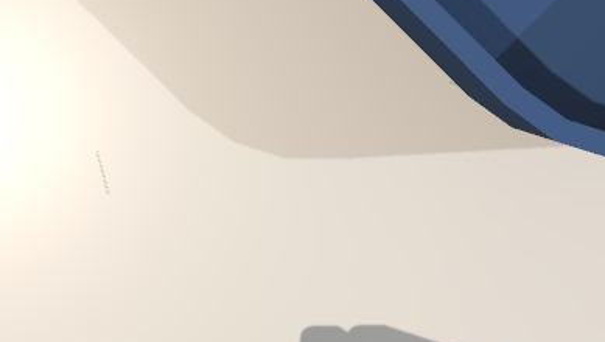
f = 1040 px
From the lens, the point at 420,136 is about 7.5 in away.
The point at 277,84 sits 7.4 in from the camera.
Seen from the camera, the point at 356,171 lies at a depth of 7.5 in.
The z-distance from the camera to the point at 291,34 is 7.4 in.
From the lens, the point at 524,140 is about 7.5 in away.
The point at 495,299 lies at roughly 7.7 in from the camera.
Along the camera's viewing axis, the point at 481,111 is 7.5 in out.
